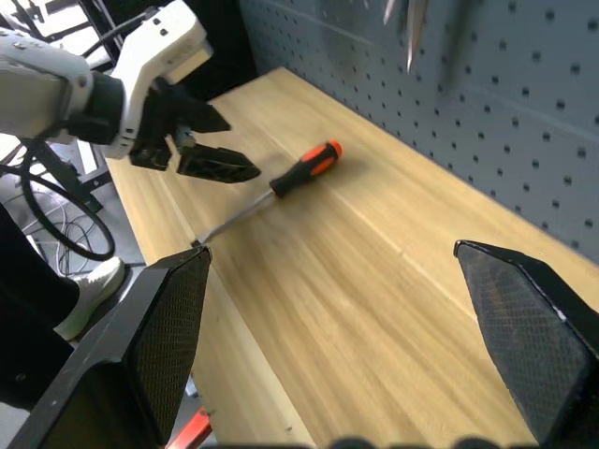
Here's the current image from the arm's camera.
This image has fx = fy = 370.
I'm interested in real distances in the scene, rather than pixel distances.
Question: Give an estimate of the distance between the spot at pixel (107, 428) and the spot at pixel (543, 350). Use a full sentence.
Answer: A string stretched from the spot at pixel (107, 428) to the spot at pixel (543, 350) would measure 8.0 cm.

Question: dist the spot at pixel (559, 343) to the spot at pixel (80, 73)? Use a full sentence.
Answer: A straight line from the spot at pixel (559, 343) to the spot at pixel (80, 73) would be 28.9 cm long.

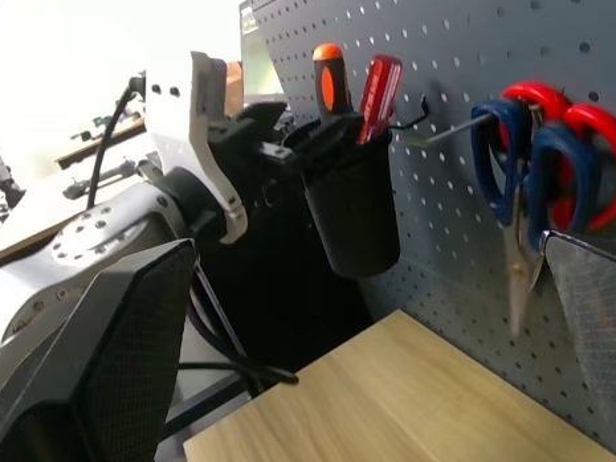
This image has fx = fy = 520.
Question: Give an estimate of the distance between the spot at pixel (133, 88) and the spot at pixel (231, 164). Use a full sentence.
Answer: A string stretched from the spot at pixel (133, 88) to the spot at pixel (231, 164) would measure 7.8 cm.

Question: dist the spot at pixel (509, 225) to the spot at pixel (345, 372)? Use a full sentence.
Answer: A straight line from the spot at pixel (509, 225) to the spot at pixel (345, 372) would be 30.5 cm long.

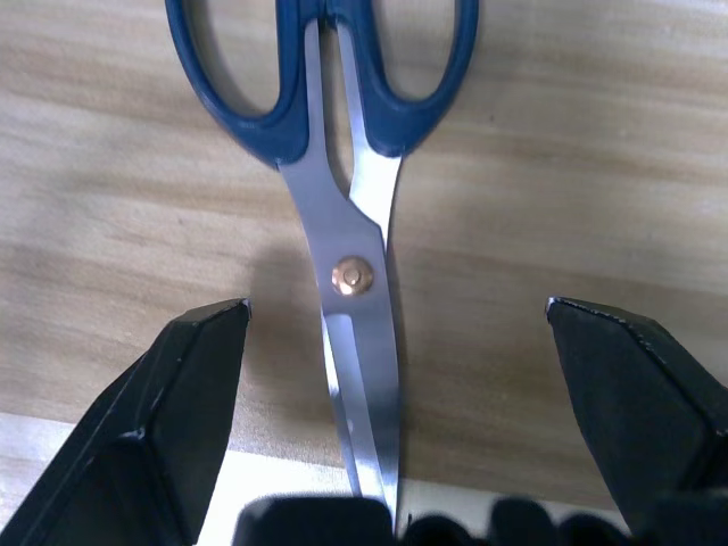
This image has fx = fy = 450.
Question: Give an estimate of the distance between the spot at pixel (719, 474) and the spot at pixel (372, 110). Use a full sentence.
Answer: A string stretched from the spot at pixel (719, 474) to the spot at pixel (372, 110) would measure 10.0 cm.

Question: dist the spot at pixel (255, 449) to the spot at pixel (154, 512)? Use a full sentence.
Answer: A straight line from the spot at pixel (255, 449) to the spot at pixel (154, 512) would be 4.6 cm long.

